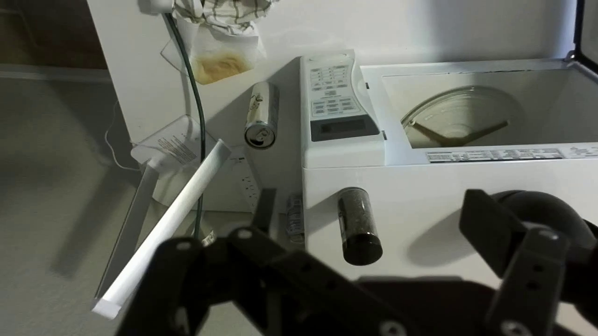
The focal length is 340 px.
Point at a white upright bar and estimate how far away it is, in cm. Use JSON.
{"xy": [164, 229], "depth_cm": 54.6}
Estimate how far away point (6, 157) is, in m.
1.03
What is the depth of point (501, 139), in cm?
72.2
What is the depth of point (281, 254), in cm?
10.0
